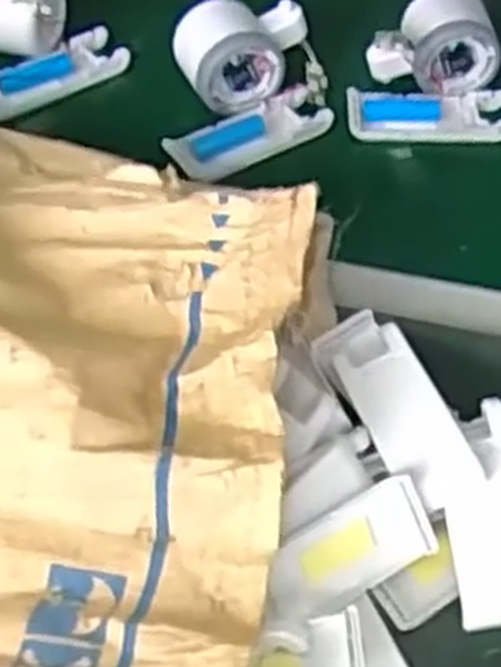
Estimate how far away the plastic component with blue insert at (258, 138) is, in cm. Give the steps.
Edge pixels: (180, 170), (331, 109)
Actual size ~ 10.4 cm
Size in the image = sqrt((331 - 180)**2 + (170 - 109)**2) = 163 px
Focal length ~ 1040 px
Distance = focal length * actual size / size in the image = 1040 * 10.4 / 163 = 66.4 cm
